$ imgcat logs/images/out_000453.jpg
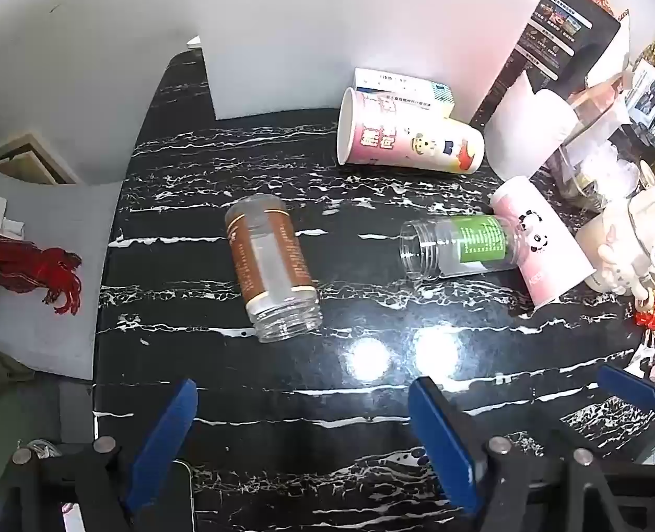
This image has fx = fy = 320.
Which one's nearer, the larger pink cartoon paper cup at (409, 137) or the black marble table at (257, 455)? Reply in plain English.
Pretty sure it's the black marble table.
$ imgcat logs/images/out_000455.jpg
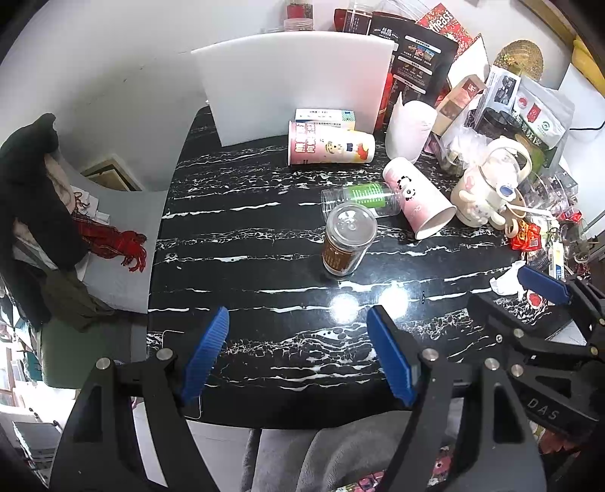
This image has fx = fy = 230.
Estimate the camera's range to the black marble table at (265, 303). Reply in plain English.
34.7cm or so.
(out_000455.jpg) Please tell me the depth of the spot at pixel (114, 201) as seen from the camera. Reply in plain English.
72.9cm, roughly.
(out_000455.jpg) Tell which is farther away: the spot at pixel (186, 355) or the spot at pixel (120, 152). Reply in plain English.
My answer is the spot at pixel (120, 152).
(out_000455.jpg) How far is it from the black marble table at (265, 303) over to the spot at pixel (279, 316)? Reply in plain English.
About 3.0cm.
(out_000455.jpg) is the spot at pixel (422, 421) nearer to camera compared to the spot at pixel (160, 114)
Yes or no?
yes
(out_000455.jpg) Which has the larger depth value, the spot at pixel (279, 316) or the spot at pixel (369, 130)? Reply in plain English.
The spot at pixel (369, 130) sits farther back.
